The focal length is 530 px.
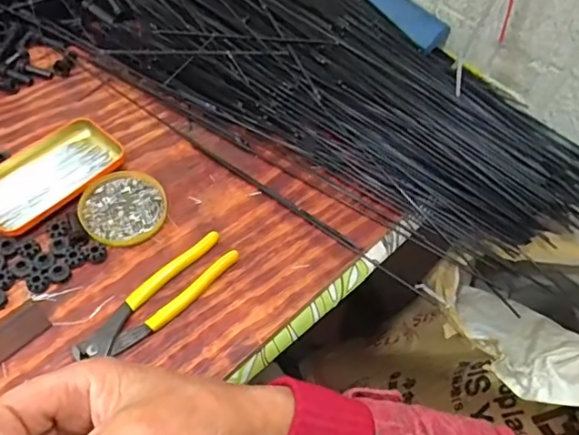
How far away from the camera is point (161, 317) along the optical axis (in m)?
0.476

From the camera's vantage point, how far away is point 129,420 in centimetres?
23.2

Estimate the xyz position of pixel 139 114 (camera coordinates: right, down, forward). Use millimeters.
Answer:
(-174, -120, 618)

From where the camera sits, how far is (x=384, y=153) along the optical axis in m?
0.599

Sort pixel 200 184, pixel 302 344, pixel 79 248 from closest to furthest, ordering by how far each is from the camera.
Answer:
1. pixel 79 248
2. pixel 200 184
3. pixel 302 344

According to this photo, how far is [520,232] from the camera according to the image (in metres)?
0.574

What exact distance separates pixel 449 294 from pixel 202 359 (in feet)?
1.203

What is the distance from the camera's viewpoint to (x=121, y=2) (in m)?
0.696

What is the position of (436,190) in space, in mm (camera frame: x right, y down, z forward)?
(163, -30, 587)

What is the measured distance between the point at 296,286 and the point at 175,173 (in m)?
0.185

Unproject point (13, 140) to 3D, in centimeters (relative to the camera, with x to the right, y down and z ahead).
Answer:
(-30.3, -8.4, 58.3)

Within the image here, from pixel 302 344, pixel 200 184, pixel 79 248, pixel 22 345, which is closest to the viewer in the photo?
pixel 22 345

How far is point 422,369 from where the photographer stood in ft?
2.991

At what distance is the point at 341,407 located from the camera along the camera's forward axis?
304 millimetres

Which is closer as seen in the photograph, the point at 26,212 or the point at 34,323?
the point at 34,323

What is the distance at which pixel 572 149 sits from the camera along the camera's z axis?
658 millimetres

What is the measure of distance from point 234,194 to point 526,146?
0.344m

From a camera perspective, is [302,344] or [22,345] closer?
[22,345]

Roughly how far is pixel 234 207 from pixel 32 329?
0.722 ft

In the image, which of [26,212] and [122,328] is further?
[26,212]

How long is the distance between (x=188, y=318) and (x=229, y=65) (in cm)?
31.6

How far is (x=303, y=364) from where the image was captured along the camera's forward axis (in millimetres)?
1224

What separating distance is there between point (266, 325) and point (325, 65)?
31.9 cm
